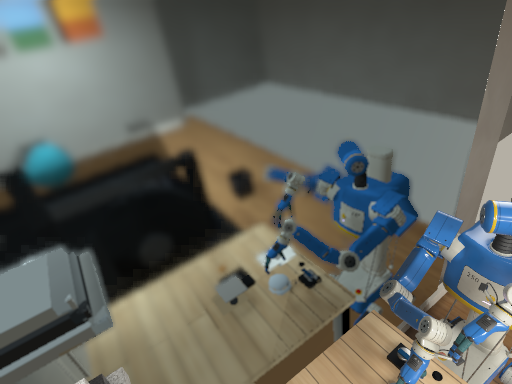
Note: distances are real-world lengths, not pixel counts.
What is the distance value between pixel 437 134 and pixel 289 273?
32.45 inches

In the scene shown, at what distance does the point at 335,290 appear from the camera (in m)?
1.252

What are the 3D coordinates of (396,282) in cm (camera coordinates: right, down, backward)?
(57.7, 37.1, -126.3)

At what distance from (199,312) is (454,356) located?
2.432 ft

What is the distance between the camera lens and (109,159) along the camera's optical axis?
57.7 centimetres

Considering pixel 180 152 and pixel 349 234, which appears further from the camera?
pixel 349 234

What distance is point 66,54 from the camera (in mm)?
482

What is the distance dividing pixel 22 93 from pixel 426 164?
134.1 cm

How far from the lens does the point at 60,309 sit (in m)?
0.633

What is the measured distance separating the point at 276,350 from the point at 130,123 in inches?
39.13

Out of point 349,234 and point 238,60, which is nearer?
point 238,60

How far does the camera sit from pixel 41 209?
54.4 cm

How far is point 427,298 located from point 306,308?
1.221m

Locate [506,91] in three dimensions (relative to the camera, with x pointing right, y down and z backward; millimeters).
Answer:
(1379, -553, -1694)

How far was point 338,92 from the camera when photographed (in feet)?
2.765

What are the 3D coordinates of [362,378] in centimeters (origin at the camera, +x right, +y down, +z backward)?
(40.8, 71.4, -117.8)

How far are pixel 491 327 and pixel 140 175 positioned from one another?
1005 millimetres

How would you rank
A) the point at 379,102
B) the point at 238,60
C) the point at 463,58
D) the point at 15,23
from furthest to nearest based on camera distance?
the point at 463,58 > the point at 379,102 > the point at 238,60 > the point at 15,23

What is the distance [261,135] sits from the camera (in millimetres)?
752

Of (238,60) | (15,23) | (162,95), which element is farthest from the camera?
(238,60)

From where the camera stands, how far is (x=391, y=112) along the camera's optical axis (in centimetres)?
101.1

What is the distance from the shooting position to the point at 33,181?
522 mm

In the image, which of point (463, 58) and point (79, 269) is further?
point (463, 58)
